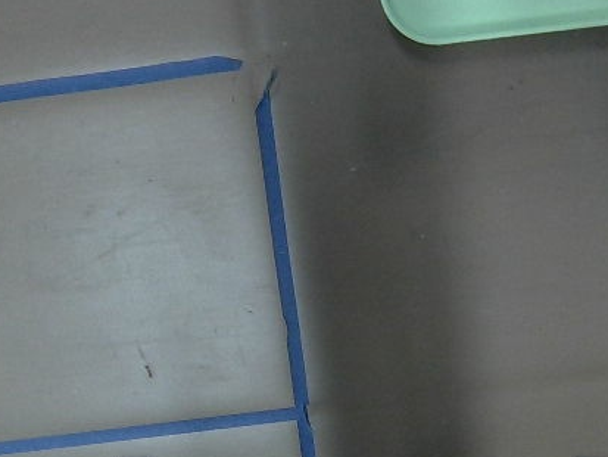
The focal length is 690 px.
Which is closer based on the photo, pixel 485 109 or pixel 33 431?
pixel 485 109

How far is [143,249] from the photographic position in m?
0.46

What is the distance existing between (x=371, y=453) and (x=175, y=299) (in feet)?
0.59

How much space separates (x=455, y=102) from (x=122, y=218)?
22.7 centimetres

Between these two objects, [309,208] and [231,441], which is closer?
[309,208]

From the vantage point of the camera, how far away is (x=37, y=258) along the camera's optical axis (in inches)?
17.99

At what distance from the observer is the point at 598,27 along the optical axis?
1.404 feet

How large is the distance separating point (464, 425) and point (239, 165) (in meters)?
0.24

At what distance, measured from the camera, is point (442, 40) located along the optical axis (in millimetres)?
422

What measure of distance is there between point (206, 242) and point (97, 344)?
0.11 meters

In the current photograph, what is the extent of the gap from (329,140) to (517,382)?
215 mm

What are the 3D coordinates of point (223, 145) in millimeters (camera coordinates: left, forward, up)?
(52, 442, 53)

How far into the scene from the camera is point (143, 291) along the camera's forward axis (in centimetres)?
46.3

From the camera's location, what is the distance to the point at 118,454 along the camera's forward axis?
49.0 centimetres

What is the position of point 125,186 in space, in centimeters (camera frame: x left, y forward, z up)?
(11.6, 44.7, 2.7)

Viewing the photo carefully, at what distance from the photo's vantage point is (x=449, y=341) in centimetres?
47.3

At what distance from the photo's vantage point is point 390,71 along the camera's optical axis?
1.422 feet

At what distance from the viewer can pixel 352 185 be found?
0.45 metres

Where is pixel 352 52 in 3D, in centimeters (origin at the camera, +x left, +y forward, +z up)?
(-3.0, 43.1, 10.9)

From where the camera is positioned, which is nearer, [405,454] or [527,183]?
[527,183]

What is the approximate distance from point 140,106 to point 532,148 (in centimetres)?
25.0
